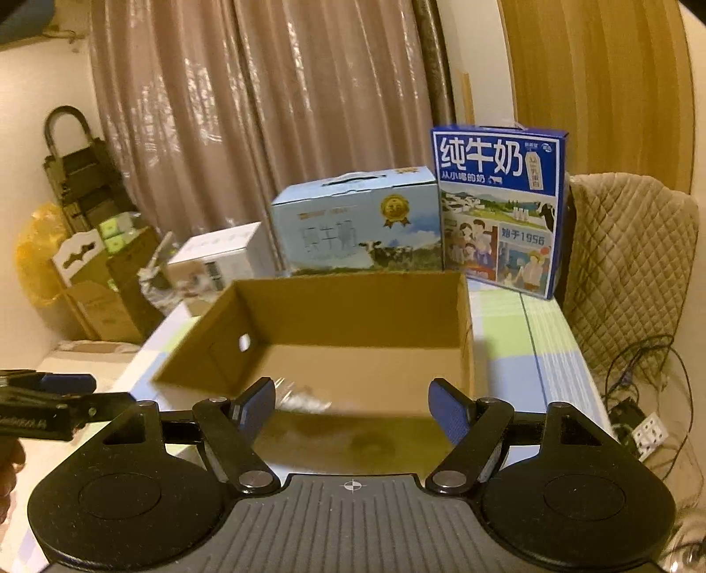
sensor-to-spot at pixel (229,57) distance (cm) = 105
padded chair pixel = (631,265)
